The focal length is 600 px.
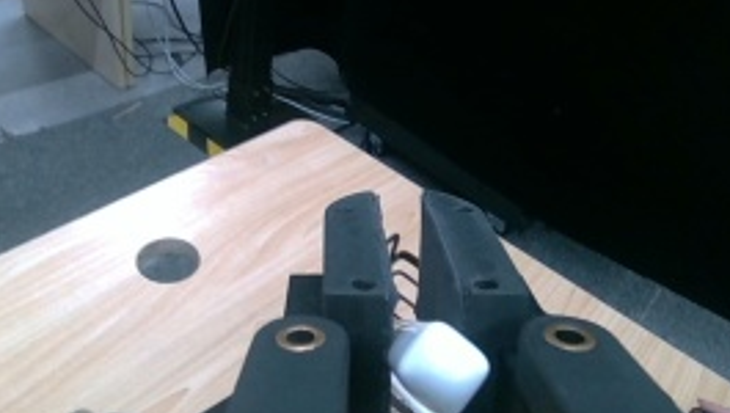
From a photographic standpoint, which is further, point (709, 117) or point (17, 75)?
point (17, 75)

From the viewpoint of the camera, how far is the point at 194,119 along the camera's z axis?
1.645m

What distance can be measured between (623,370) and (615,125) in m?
1.326

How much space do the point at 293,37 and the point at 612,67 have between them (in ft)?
2.820

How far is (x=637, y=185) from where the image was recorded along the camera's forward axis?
132.2cm

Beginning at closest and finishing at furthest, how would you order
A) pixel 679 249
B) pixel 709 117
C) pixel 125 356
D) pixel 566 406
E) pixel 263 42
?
pixel 566 406, pixel 125 356, pixel 709 117, pixel 679 249, pixel 263 42

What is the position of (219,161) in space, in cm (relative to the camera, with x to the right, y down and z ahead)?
(-14.5, -4.5, 58.6)

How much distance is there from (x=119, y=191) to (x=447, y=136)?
32.23 inches

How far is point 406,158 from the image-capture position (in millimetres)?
1654

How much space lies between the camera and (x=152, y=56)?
6.099ft

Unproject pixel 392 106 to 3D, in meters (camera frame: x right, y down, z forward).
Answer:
(0.071, -0.268, 1.606)

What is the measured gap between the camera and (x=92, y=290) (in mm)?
438

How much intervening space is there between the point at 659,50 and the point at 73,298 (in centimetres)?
112.9

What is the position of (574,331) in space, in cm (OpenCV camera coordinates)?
(2.5, 1.5, 7.4)

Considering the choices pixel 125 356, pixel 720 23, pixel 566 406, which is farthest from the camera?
pixel 720 23

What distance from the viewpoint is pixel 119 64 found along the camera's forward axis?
5.455ft

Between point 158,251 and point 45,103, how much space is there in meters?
1.352

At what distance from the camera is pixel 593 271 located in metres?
1.564

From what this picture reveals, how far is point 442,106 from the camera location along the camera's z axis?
1.510 metres

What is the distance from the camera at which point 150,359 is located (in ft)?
1.329

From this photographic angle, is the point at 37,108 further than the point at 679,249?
Yes

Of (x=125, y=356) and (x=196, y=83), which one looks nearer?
(x=125, y=356)
